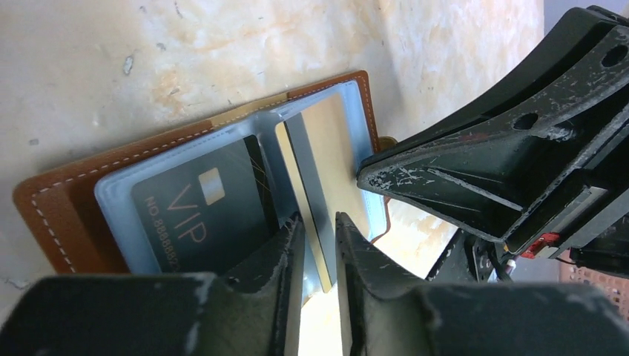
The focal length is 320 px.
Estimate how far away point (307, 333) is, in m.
0.175
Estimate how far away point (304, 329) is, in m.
0.173
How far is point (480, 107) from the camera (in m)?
0.151
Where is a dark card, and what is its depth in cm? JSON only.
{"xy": [204, 203], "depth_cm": 11.0}
